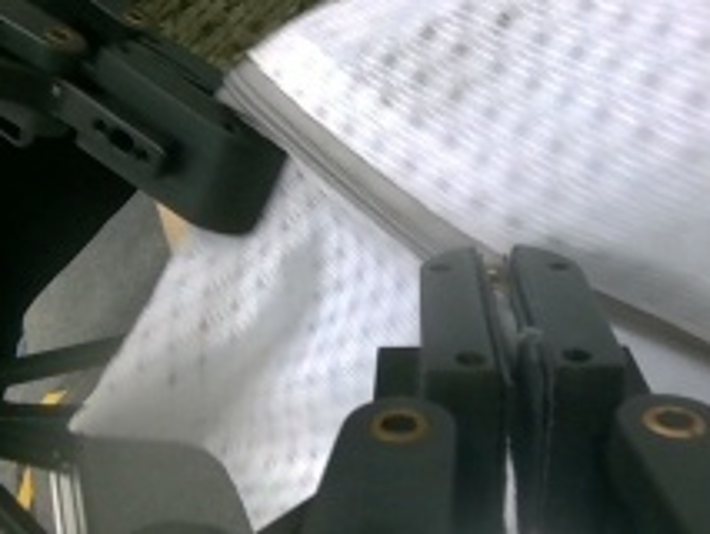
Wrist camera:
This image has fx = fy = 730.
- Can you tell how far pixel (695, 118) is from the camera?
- roughly 12.5 cm
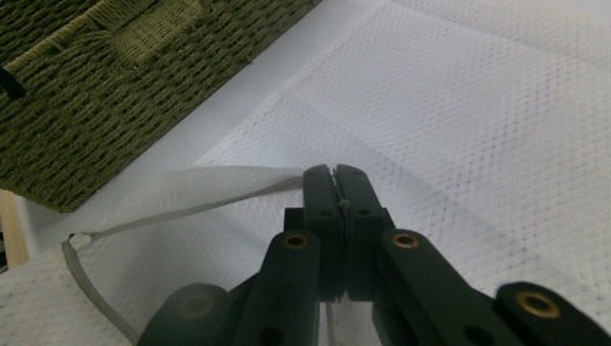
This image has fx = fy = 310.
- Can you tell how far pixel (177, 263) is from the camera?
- roughly 23.8 cm
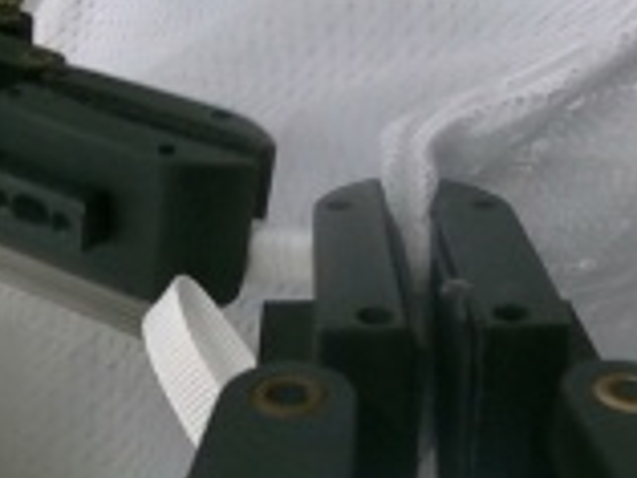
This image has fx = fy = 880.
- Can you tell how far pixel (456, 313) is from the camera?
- roughly 8.5 cm
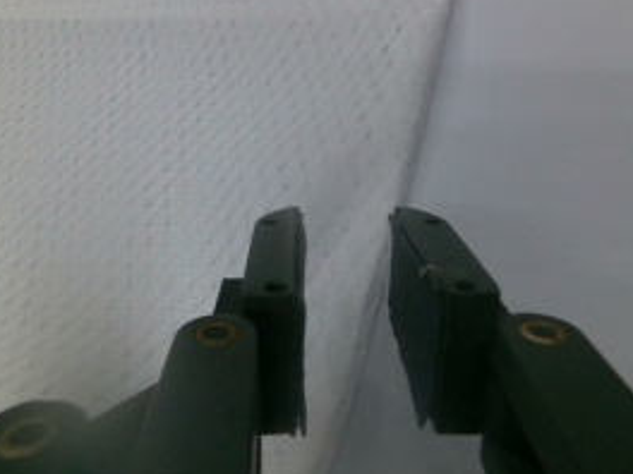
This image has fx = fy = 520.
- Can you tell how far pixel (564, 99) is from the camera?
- roughly 14.3 cm
